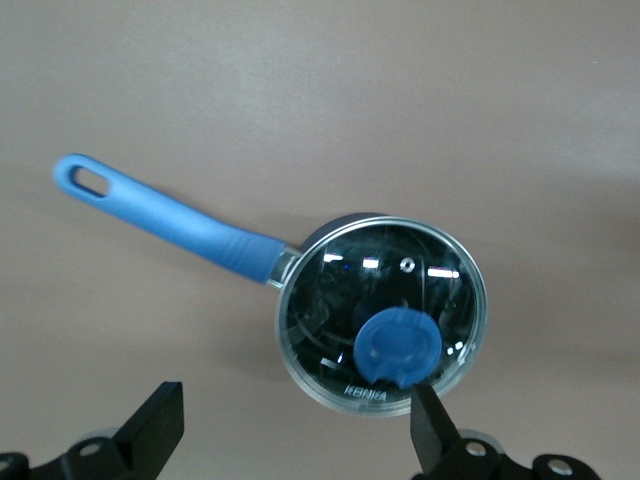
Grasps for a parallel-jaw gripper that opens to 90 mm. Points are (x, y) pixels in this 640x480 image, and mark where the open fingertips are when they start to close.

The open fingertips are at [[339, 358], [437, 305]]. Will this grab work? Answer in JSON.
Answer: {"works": true}

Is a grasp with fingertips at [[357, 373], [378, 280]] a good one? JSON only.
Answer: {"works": true}

